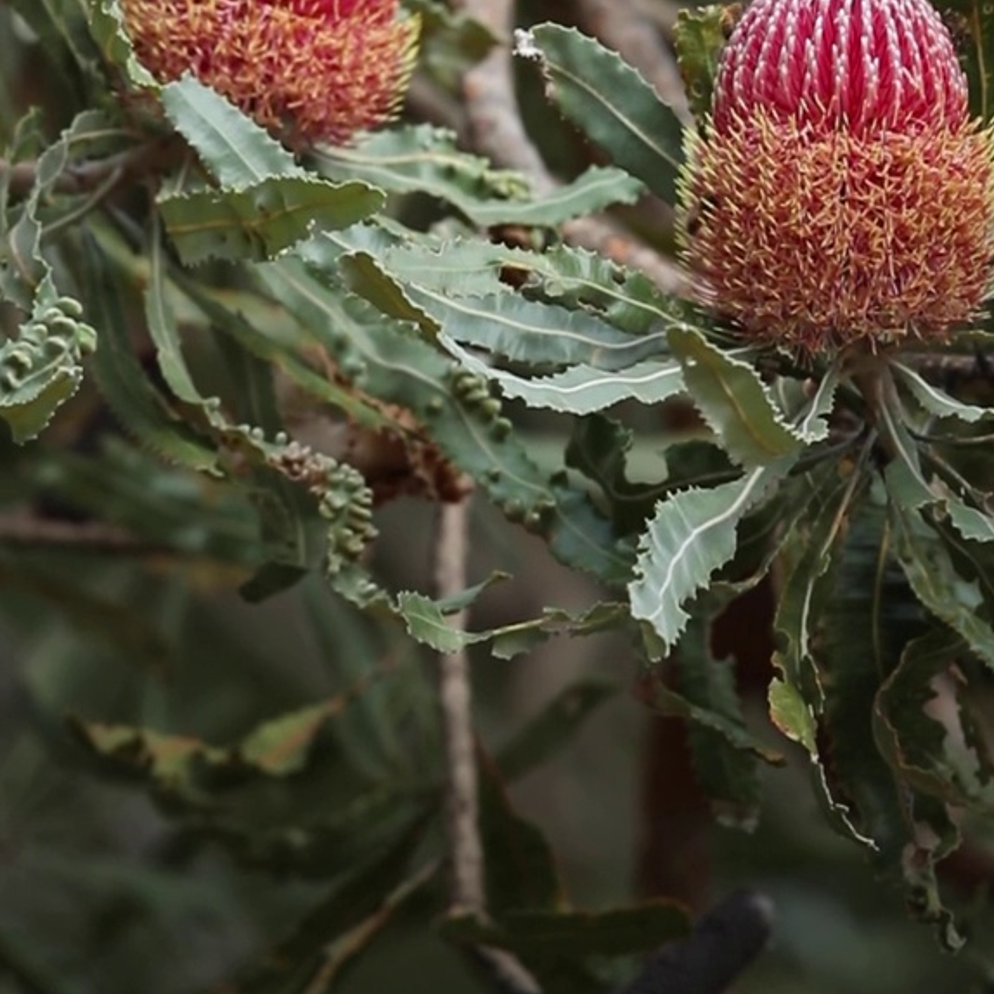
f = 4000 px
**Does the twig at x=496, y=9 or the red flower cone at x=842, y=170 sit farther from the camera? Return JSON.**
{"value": "twig"}

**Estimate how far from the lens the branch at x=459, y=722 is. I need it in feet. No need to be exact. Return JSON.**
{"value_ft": 4}

